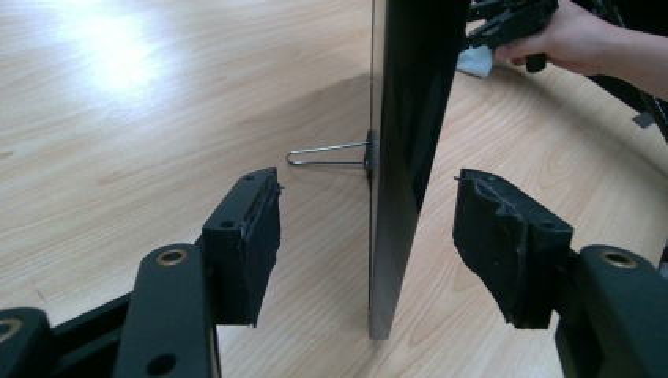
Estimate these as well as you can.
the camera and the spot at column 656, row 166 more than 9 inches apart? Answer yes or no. yes
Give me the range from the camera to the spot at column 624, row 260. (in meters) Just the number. 0.065
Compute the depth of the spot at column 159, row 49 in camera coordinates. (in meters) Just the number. 0.334
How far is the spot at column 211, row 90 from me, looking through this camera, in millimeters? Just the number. 320
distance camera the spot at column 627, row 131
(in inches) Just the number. 18.4
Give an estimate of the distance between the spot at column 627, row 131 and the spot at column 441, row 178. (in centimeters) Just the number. 33.8
